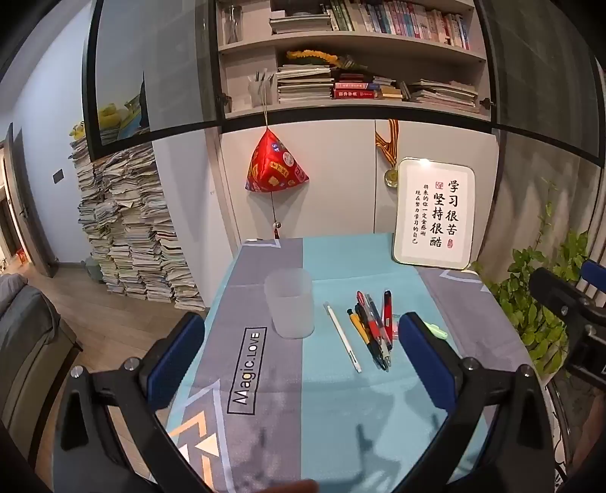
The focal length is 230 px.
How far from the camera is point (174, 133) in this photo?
0.452 metres

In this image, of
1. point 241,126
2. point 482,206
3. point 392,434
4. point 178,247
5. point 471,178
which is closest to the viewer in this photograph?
point 392,434

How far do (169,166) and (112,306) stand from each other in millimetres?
1172

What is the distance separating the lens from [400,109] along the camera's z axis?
629 mm

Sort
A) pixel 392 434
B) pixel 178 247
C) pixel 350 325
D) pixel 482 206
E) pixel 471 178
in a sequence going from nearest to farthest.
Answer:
pixel 392 434 < pixel 350 325 < pixel 471 178 < pixel 482 206 < pixel 178 247

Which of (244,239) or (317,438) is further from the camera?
(244,239)

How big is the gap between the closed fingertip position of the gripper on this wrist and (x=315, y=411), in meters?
0.214

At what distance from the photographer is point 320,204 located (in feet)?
2.664

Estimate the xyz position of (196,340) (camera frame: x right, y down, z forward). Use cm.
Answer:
(-4.9, 4.2, 9.1)

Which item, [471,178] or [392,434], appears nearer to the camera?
[392,434]

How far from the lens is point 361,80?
0.710 meters

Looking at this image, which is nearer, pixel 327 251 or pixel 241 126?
pixel 327 251

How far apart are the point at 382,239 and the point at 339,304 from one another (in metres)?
0.263

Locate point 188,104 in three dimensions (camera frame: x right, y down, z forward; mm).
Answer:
(-368, -456, 569)

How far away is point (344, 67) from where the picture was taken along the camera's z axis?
0.669 meters

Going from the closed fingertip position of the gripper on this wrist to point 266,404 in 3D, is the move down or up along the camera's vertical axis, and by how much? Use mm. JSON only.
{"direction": "down", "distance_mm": 176}

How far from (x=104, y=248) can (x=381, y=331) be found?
5.115ft

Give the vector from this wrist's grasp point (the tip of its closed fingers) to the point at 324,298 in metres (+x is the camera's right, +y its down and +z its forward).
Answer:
(0.039, 0.062, 0.306)

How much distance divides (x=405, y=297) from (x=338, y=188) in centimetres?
47.7

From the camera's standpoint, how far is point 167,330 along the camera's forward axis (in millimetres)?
1009

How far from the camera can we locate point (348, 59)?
0.646 m

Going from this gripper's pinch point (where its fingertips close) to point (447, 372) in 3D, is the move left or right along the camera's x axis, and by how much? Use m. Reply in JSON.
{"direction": "right", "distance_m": 0.050}

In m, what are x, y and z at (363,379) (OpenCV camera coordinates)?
(0.082, 0.186, 0.282)

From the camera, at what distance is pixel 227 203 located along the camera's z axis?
0.820 metres

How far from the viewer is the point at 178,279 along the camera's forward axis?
1.075 m

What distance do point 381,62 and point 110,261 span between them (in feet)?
6.004

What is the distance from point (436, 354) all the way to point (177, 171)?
0.864 meters
